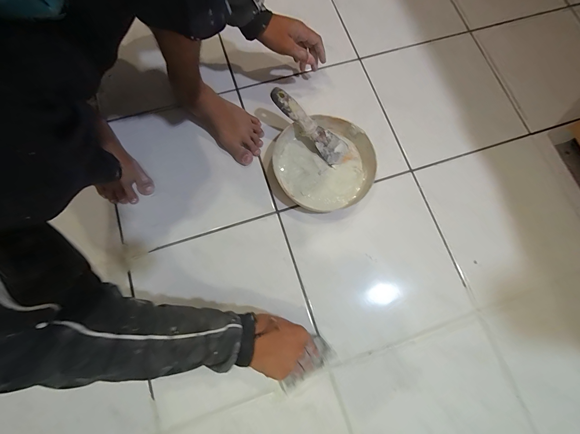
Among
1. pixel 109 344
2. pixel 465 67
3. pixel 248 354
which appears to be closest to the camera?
pixel 109 344

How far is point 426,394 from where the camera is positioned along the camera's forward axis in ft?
1.452

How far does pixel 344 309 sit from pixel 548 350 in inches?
14.19

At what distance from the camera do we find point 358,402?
44.2 centimetres

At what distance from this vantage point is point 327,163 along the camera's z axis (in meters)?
0.532

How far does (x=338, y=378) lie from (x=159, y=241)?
0.415 metres

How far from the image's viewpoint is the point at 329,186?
52.0 cm

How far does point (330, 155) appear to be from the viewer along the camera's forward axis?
20.83 inches

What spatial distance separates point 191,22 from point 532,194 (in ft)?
2.459

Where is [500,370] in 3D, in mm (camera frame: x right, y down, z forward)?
(371, 271, 449)

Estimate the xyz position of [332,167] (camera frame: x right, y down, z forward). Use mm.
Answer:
(88, -103, 532)

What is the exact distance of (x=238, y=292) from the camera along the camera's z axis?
1.564ft

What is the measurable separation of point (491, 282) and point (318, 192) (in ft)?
1.227

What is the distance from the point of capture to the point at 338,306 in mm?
479

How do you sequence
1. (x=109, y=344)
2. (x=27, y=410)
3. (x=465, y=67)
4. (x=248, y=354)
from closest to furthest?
(x=109, y=344), (x=248, y=354), (x=27, y=410), (x=465, y=67)

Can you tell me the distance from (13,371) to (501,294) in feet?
2.290

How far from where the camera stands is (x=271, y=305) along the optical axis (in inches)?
18.68

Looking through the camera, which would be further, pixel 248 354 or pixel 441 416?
pixel 441 416

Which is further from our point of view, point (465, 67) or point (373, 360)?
point (465, 67)

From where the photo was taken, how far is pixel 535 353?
45.1 centimetres

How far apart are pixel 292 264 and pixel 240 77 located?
441 mm

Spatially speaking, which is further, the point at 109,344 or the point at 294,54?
the point at 294,54

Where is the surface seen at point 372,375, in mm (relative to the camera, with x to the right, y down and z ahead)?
(147, 282, 453)
